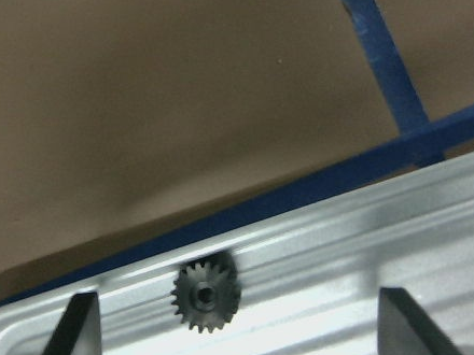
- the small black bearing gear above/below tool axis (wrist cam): 0.7cm up.
